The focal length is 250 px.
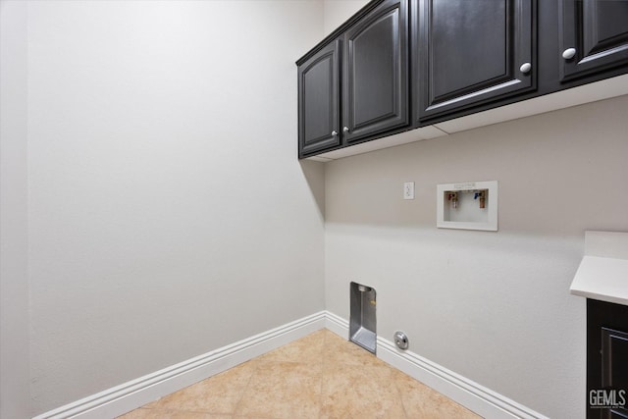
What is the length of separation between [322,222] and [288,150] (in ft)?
2.18

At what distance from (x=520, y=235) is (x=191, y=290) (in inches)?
69.0

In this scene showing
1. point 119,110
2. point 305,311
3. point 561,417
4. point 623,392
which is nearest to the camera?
point 623,392

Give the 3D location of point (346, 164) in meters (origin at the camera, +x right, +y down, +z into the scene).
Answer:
(0.26, -0.36, 1.95)

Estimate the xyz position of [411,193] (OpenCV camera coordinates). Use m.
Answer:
(0.60, -0.10, 1.51)

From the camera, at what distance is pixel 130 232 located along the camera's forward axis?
4.27ft

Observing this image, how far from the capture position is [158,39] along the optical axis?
1.37 m

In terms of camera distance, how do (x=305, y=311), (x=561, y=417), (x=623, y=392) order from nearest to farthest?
(x=623, y=392)
(x=561, y=417)
(x=305, y=311)

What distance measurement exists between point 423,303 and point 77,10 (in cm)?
233

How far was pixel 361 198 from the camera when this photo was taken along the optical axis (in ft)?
6.02

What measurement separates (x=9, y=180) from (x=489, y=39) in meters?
1.99

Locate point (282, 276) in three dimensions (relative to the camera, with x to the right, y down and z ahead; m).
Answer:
(-0.24, 0.51, 1.88)

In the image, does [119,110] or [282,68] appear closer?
[119,110]

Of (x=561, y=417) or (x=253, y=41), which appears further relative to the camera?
(x=253, y=41)

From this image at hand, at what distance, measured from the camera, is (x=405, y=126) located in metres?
1.23

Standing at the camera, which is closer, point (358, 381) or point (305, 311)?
point (358, 381)

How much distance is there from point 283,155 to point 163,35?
96 cm

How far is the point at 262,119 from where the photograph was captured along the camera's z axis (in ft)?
5.77

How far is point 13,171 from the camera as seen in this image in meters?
1.03

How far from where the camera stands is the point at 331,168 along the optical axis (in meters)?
2.08

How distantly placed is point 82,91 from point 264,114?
3.15ft

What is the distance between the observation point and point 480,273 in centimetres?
124

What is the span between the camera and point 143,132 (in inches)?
52.4
